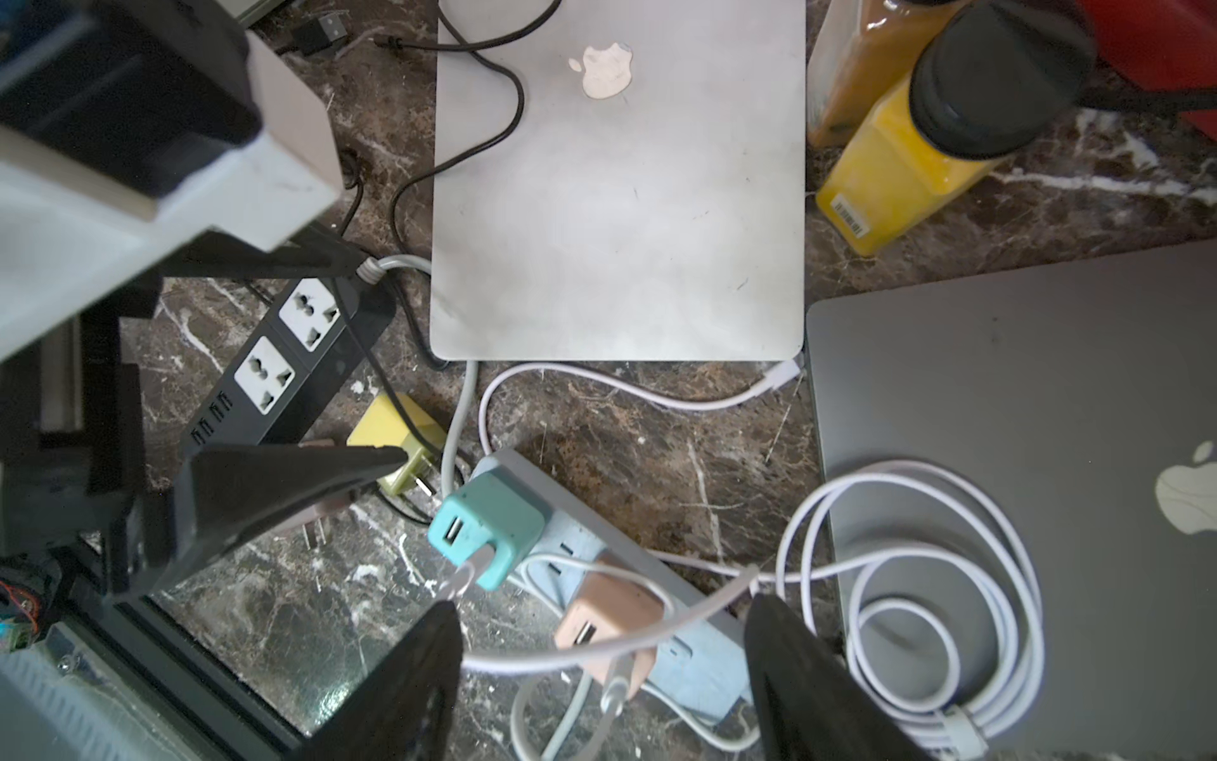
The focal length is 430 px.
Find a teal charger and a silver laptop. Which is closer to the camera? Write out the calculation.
Teal charger: pixel (486, 526), depth ≈ 18.4 cm
Silver laptop: pixel (620, 196), depth ≈ 23.9 cm
Compare the depths: 18.4 < 23.9
Answer: teal charger
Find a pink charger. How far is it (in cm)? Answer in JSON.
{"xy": [612, 625], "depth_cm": 17.6}
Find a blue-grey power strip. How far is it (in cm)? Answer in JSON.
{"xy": [698, 660], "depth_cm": 21.6}
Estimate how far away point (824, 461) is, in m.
0.22
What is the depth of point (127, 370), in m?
0.14
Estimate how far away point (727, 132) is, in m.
0.23
